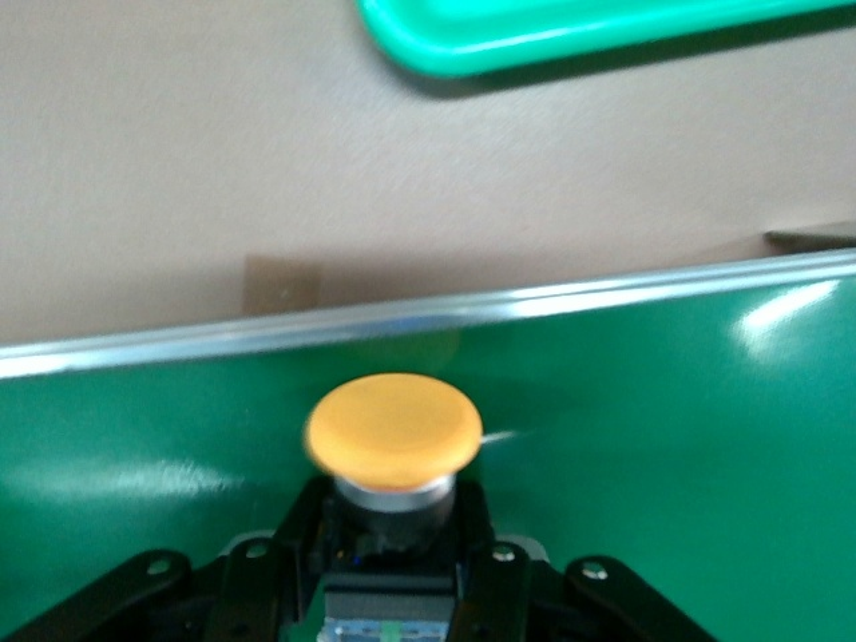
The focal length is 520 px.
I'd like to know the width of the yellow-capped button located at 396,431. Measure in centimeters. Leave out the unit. 4.3
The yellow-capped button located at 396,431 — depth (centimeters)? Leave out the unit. 12.5
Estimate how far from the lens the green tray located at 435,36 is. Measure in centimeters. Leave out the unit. 16.2
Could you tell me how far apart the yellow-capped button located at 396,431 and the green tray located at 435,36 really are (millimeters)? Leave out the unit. 123
